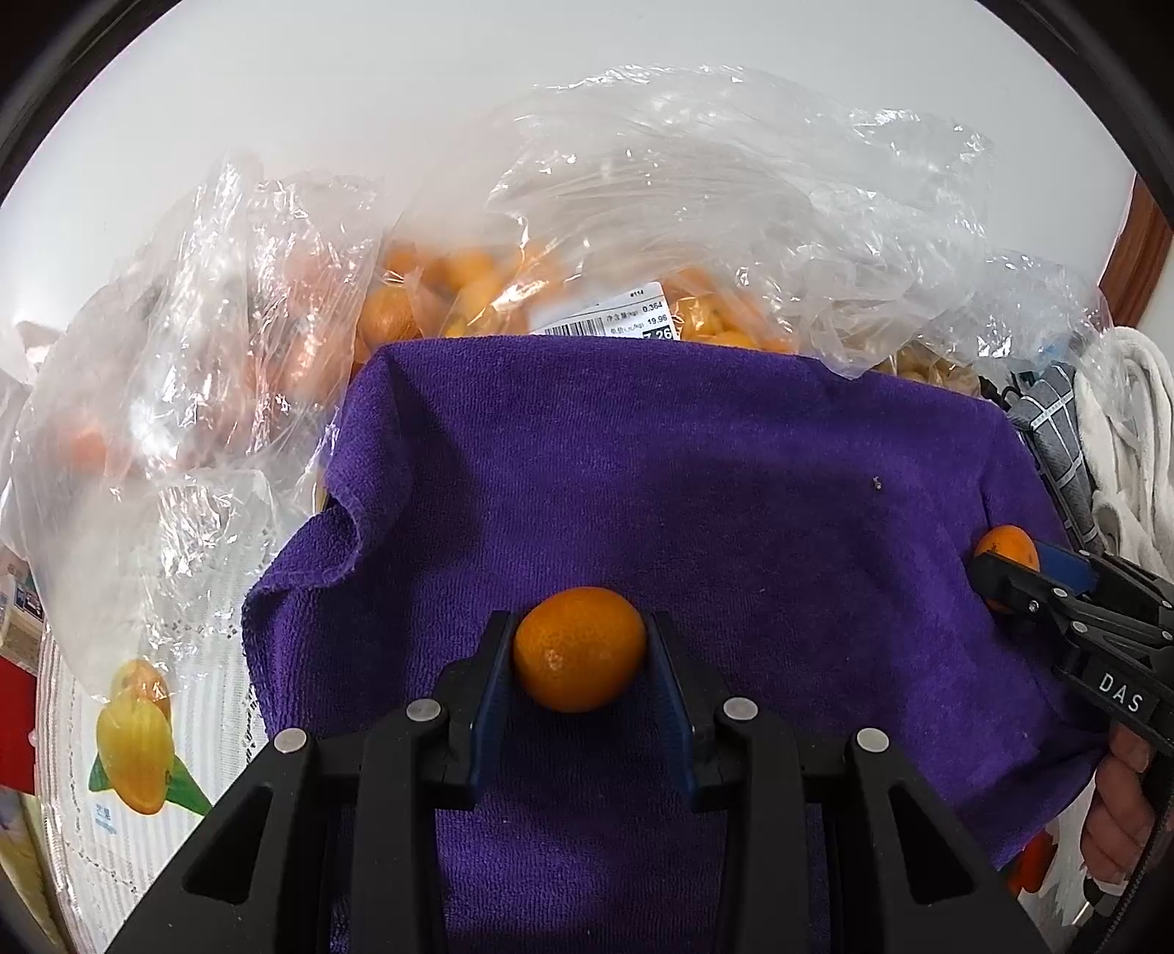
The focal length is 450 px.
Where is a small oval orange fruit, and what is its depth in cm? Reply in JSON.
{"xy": [580, 643], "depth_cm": 10.1}
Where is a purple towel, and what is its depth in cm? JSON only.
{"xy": [805, 514], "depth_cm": 15.7}
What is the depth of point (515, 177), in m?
0.14
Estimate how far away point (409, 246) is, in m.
0.16
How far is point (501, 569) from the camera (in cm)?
13.7
